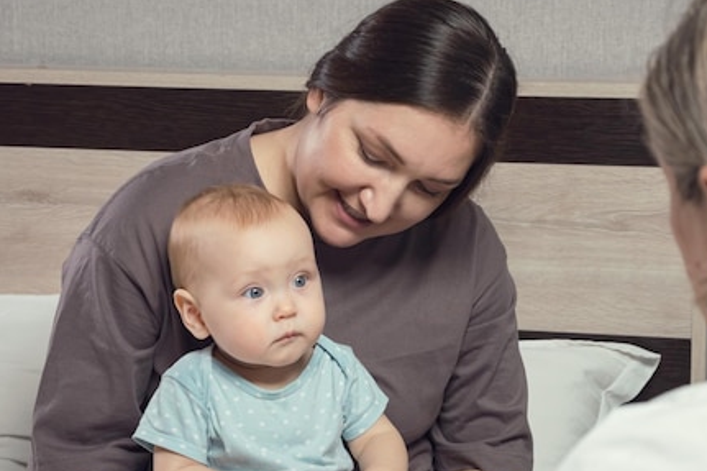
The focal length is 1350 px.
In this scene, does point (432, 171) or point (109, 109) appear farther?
point (109, 109)

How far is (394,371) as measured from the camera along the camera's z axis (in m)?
1.71

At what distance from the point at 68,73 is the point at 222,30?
293mm

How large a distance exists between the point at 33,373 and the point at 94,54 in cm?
67

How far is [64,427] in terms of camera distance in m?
1.59

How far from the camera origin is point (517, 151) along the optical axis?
2.35 metres

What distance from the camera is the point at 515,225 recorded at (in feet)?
7.72

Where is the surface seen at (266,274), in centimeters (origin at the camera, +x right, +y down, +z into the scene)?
(-9, 4, 147)

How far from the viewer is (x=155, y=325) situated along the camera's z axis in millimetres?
1606

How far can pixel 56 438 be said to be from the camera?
5.25ft

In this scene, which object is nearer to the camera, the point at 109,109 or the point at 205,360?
the point at 205,360

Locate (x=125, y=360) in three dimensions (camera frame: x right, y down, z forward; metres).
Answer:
(-0.27, 0.15, 1.58)

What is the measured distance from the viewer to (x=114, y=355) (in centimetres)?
158

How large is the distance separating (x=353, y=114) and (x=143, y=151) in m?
0.99

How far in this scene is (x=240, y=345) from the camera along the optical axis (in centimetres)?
148

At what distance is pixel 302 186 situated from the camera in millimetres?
1612

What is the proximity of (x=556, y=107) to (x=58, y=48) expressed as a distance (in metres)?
0.95

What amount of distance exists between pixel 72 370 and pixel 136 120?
967mm

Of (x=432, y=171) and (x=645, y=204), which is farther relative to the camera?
(x=645, y=204)

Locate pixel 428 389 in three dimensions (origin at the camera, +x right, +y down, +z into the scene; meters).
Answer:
(0.10, 0.20, 1.73)

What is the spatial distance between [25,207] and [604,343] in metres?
1.10
